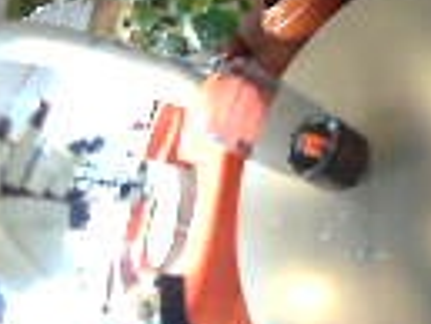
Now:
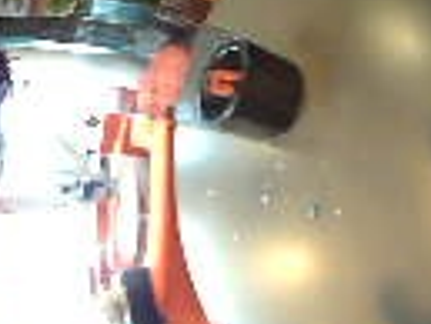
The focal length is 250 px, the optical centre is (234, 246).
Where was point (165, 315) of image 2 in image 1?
[193, 321]
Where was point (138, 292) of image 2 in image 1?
[171, 296]
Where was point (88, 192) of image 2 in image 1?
[124, 191]
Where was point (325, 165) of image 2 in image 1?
[377, 223]
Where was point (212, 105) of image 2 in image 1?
[304, 162]
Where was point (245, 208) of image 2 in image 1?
[303, 243]
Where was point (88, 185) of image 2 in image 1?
[125, 185]
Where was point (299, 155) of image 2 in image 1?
[357, 211]
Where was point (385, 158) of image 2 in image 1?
[421, 228]
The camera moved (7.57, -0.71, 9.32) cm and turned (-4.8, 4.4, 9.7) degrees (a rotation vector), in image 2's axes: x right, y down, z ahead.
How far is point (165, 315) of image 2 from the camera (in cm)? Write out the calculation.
Match in image 1: (193, 321)
Lens distortion: small
Without the rotation = (193, 321) rotated by (4.8, -4.4, -9.7) degrees = (186, 307)
Parallax in x = 186 - 165 = 21 px
Pixels from centre = 186 - 234 = -48 px
Depth = (focal length * move right - pixels from centre * move ahead) / parallax = (250 * 7.57 - (-48) * 9.32) / 21 = (1892.5 - (-447.36)) / 21 = 2339.86 / 21 = 111.4 cm
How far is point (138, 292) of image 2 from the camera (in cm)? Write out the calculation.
Match in image 1: (171, 296)
Lens distortion: too large to triangulate
Depth by eye: about 112.1 cm
